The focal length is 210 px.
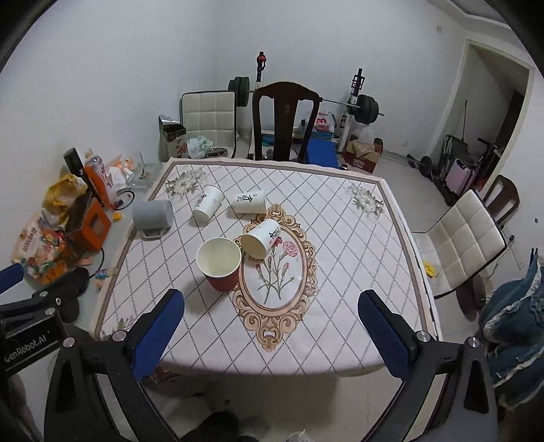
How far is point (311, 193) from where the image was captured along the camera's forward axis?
2.280ft

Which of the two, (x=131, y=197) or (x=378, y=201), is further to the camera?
(x=378, y=201)

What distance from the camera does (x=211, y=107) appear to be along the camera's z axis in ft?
4.108

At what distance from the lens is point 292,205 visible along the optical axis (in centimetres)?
65.1

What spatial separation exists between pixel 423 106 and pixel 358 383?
10.001 ft

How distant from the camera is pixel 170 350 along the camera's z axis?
0.355 meters

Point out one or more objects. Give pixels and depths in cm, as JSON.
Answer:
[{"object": "red cup", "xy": [219, 264], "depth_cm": 39.9}, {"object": "grey mug", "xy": [152, 214], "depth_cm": 49.7}, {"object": "white paper cup", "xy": [261, 237], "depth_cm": 47.8}, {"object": "tablecloth", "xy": [340, 272], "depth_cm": 51.2}]

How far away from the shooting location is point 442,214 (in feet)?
6.170

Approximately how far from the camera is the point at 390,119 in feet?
6.850

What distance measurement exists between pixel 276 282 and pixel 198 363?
0.854 ft

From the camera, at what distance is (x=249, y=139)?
236.9 centimetres

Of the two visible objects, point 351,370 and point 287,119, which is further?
point 287,119

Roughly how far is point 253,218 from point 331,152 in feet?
5.186

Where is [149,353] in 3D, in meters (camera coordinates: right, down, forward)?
(-0.054, 0.055, 0.070)

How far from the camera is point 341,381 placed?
0.869 meters

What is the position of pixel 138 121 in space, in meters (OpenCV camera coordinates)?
(-0.680, -0.565, 0.816)

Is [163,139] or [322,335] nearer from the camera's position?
[322,335]

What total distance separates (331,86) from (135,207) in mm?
2329
